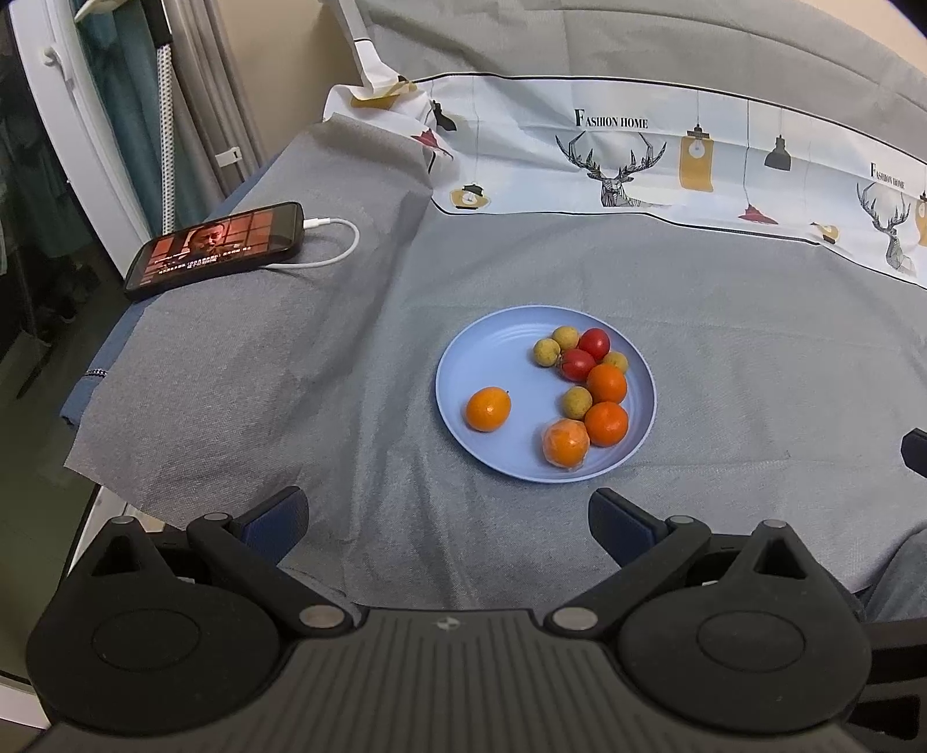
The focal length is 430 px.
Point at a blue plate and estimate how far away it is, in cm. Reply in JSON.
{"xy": [491, 354], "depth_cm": 40.4}
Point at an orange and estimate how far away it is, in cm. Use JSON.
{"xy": [491, 406], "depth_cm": 34.4}
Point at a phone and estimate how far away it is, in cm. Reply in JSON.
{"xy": [262, 236], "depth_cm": 29.6}
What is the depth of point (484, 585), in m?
0.29
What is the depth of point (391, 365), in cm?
41.5
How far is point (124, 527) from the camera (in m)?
0.08
